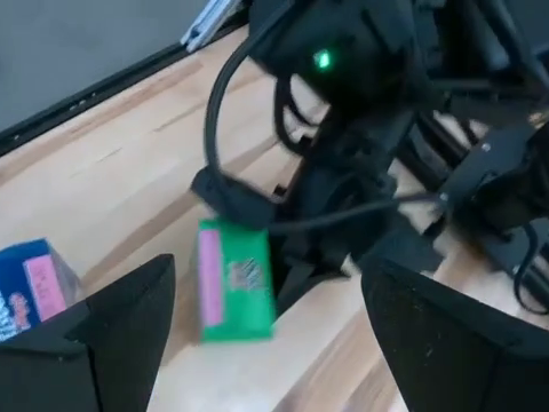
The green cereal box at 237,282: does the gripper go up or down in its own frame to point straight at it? down
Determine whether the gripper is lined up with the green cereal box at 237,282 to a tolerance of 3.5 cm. no
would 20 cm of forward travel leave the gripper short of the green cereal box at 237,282 no
